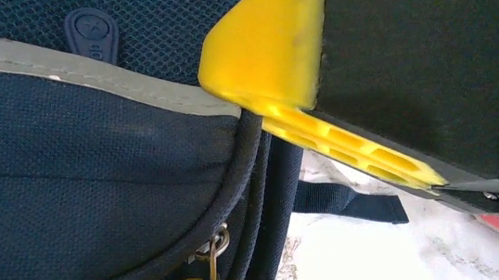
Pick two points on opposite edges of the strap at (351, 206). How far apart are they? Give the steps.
True size ≈ 1.9 cm
Edge pixels: (350, 216), (353, 190)
Size in pixels = √((353 - 350)² + (216 - 190)²) = 26 px
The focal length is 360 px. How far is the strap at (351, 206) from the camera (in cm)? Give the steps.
Depth = focal length × true size / size in pixels = 360 × 1.9 / 26 = 26.3 cm
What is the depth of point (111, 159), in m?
0.084
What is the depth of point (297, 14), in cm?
7.0
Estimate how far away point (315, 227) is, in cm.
25.9
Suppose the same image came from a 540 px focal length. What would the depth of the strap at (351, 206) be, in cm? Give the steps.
Depth = focal length × true size / size in pixels = 540 × 1.9 / 26 = 39.5 cm
